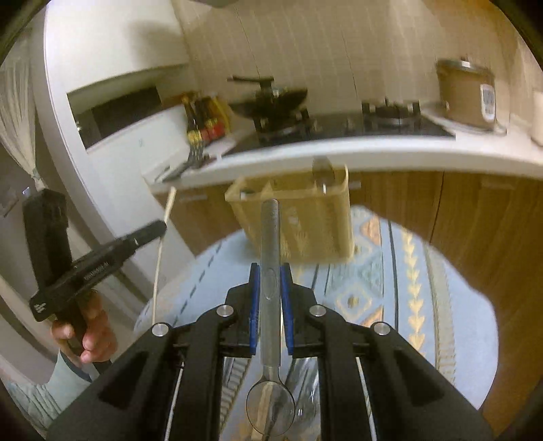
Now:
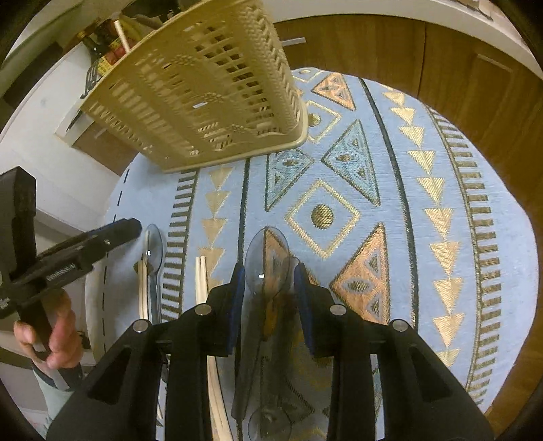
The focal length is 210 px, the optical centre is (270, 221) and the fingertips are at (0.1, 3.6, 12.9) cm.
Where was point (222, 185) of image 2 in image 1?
[299, 277]
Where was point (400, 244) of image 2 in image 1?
[390, 317]
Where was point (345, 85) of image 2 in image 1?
[379, 228]
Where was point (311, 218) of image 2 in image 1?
[347, 302]
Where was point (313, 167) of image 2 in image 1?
[352, 277]
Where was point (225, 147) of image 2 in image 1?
[308, 255]
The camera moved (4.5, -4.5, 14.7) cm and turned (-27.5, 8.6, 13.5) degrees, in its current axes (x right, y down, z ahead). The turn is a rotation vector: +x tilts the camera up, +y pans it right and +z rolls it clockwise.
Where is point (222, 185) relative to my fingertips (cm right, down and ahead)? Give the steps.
Same point in image 1: (299, 277)
Lens distortion: too large to triangulate
Estimated depth ~ 19.5 cm
Right of the camera = (x - centre x) * depth / focal length = (222 - 270) * 19.5 / 210 = -4.5 cm
Down from the camera = (y - centre y) * depth / focal length = (185 - 221) * 19.5 / 210 = -3.3 cm
From the fingertips = (right, down, depth) - fingertips = (-4.5, -3.3, 19.5) - (0.1, 3.6, 12.9) = (-4.6, -6.9, 6.6) cm
Would the fingertips close on that exact spot? no
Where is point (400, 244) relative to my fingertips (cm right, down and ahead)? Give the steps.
Same point in image 1: (390, 317)
Lens distortion: too large to triangulate
Estimated depth ~ 12.5 cm
Right of the camera ~ 9.1 cm
Down from the camera ~ 1.6 cm
From the fingertips = (right, down, depth) - fingertips = (9.1, 1.6, 12.5) - (0.1, 3.6, 12.9) = (9.0, -2.0, -0.4) cm
Would the fingertips close on that exact spot? no
